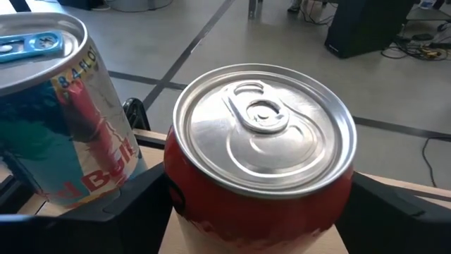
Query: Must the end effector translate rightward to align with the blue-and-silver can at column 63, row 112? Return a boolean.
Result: false
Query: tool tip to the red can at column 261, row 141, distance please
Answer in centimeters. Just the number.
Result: 4.2
